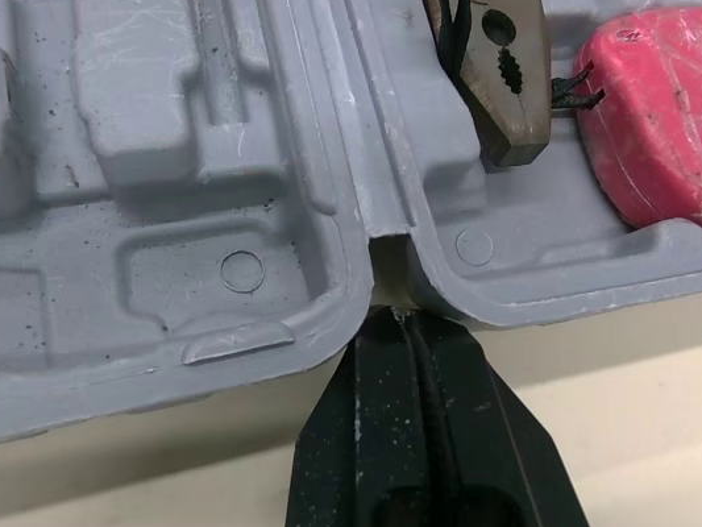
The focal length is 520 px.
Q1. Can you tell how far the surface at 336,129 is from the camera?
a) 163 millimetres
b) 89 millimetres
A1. b)

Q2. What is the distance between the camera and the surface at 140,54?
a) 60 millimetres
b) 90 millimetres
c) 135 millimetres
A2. b)

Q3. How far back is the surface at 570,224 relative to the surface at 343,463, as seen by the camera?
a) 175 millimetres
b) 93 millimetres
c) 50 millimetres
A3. c)

